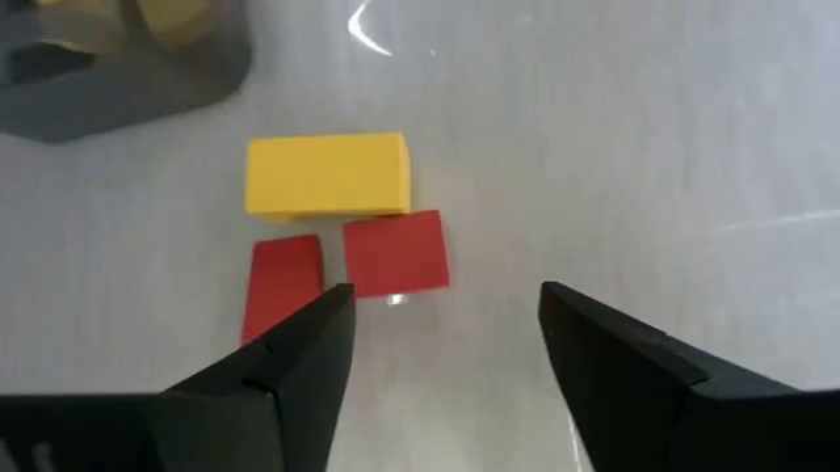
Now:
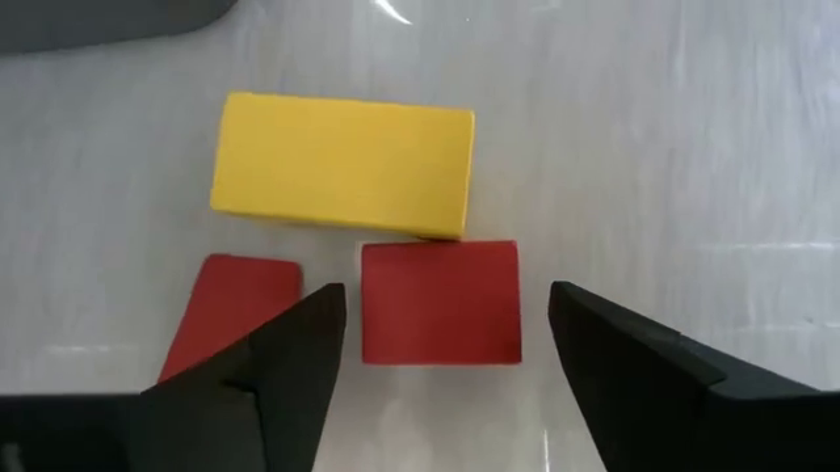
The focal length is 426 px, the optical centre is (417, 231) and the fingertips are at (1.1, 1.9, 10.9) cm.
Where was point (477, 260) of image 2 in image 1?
[414, 224]
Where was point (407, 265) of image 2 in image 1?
[372, 233]
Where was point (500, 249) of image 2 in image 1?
[429, 216]
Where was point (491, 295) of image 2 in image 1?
[425, 245]
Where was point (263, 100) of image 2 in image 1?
[271, 143]
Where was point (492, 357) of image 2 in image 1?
[431, 284]
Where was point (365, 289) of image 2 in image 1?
[347, 251]
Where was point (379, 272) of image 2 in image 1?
[355, 239]
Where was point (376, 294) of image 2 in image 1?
[354, 253]
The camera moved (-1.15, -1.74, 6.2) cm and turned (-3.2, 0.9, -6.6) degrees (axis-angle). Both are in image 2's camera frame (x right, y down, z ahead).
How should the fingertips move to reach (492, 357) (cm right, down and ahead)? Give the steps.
Match in image 1: (431, 284)
Lens distortion: small
Without the rotation = (431, 284) rotated by (3.2, -0.9, 6.6) degrees = (419, 261)
Parallax in y = 261 − 357 = -96 px
Pixels from centre = 261 − 231 = 30 px
Depth = (focal length × move down − pixels from centre × move ahead) / parallax = (426 × (-1.74) − 30 × 6.2) / (-96) = (-741.24 − 186) / (-96) = -927.24 / (-96) = 9.7 cm
Right of the camera = (x − centre x) × depth / focal length = (492 − 417) × 9.7 / 426 = 1.7 cm
Down from the camera = (y − centre y) × depth / focal length = (357 − 231) × 9.7 / 426 = 2.9 cm
Offset = (right, down, depth) − fingertips = (1.7, 2.9, 9.7) − (1.1, 1.9, 10.9) = (0.6, 1.0, -1.2) cm
Would closing now pinch that exact spot? yes
